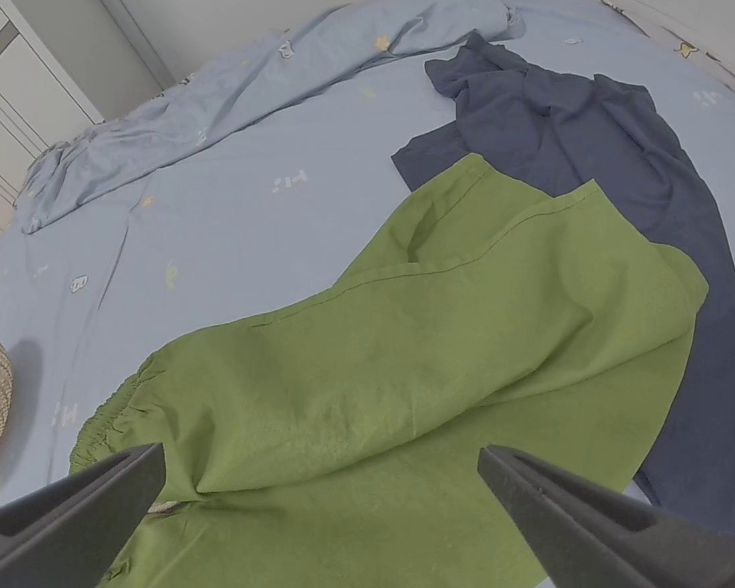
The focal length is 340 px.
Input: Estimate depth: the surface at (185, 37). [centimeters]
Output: 115.5 cm.
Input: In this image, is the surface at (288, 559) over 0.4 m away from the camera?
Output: Nope.
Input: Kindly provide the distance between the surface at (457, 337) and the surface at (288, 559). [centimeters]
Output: 18.9 cm.
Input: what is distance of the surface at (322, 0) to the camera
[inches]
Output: 44.6 in.
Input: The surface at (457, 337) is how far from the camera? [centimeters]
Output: 23.1 cm.
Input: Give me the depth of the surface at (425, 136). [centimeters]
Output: 40.6 cm.
